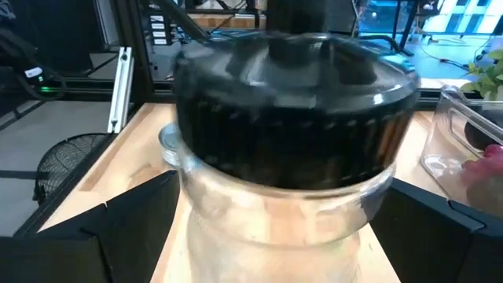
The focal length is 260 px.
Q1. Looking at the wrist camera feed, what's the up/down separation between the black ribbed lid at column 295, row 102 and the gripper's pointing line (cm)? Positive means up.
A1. 4.5

